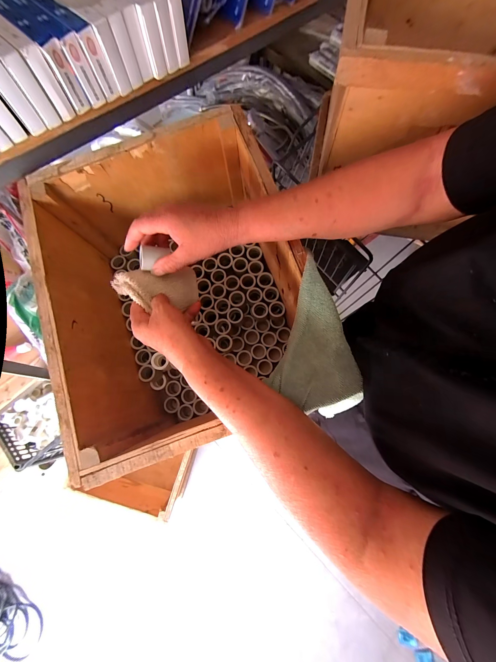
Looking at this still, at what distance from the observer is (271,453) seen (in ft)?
0.655

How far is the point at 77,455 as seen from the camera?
269 mm

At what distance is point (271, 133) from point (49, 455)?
5.119 ft

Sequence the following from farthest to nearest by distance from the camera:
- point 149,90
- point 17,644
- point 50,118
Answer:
point 17,644, point 149,90, point 50,118

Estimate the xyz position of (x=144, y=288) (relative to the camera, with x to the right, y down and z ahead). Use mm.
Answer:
(-132, -54, 305)

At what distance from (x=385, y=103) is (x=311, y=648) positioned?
184.6 centimetres

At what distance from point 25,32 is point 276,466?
552 millimetres

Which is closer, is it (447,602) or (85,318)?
(447,602)

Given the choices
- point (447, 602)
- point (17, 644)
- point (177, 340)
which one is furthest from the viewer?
point (17, 644)

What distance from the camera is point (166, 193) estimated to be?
43.6cm

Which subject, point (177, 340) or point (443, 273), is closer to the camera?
point (443, 273)

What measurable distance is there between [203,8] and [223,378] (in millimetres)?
571

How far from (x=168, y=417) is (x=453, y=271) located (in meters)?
0.487

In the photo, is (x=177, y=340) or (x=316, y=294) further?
(x=316, y=294)

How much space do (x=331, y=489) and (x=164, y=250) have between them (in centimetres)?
31.8

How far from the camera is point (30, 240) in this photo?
0.334 metres

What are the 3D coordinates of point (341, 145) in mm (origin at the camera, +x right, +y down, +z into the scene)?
(133, -263, 338)

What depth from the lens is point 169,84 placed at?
0.402m

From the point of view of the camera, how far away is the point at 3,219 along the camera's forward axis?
0.778 metres

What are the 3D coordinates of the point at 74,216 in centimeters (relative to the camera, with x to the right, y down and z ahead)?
(-28.9, -19.1, 39.8)

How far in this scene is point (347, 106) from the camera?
0.294m

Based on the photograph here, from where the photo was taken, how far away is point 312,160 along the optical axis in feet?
1.630

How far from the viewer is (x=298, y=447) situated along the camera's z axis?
0.663 ft
